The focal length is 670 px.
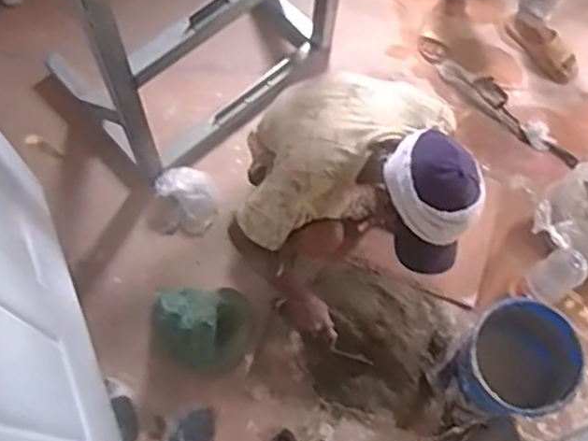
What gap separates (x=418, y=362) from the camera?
5.437ft

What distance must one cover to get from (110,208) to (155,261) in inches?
8.03

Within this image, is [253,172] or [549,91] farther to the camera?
[549,91]

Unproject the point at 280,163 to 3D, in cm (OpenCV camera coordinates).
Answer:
(-2.8, -12.0, 141.8)

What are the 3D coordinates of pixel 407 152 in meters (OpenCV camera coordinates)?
(0.210, -0.126, 1.233)

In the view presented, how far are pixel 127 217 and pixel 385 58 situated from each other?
3.046ft

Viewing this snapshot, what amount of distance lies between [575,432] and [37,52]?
181.7 centimetres

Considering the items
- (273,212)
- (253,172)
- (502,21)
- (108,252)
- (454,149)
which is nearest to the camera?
(454,149)

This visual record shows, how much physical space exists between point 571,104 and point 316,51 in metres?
0.78

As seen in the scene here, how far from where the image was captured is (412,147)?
124.1 cm

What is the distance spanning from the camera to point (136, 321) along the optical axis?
1770 mm

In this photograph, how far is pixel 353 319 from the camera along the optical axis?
1683 millimetres

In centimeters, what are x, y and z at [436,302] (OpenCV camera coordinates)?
(37.7, 21.7, 177.2)

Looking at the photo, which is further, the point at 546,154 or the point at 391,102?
the point at 546,154

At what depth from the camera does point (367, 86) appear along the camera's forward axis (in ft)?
4.76

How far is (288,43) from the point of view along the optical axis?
1942 millimetres

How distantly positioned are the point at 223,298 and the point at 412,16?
1142 mm

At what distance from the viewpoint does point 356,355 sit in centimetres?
168.2

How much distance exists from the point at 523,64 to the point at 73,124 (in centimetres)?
136.2

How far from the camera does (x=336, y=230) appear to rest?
1487 millimetres

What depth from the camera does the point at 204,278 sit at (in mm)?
1785

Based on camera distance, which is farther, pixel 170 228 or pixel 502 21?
pixel 502 21

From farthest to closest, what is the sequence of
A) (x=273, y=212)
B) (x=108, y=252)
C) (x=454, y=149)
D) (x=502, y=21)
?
(x=502, y=21) > (x=108, y=252) > (x=273, y=212) > (x=454, y=149)
